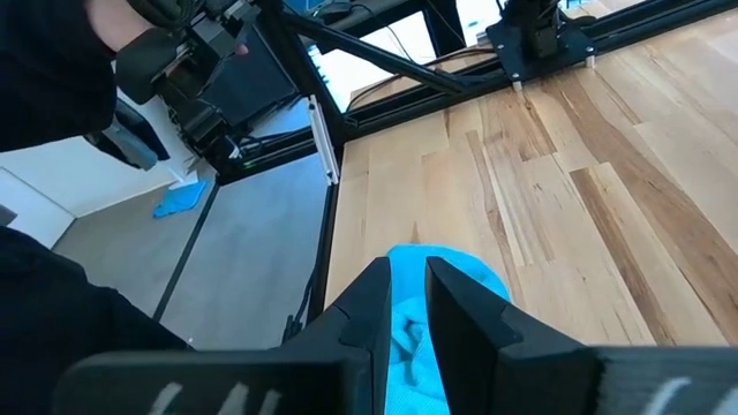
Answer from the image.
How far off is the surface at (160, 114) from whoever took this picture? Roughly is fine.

282cm or so.

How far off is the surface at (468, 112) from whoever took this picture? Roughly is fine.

61cm or so.

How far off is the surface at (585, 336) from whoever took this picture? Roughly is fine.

32cm or so.

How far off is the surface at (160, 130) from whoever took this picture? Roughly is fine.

283cm or so.

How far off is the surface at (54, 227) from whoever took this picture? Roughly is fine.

332cm or so.

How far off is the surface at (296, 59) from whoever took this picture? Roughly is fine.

59cm or so.

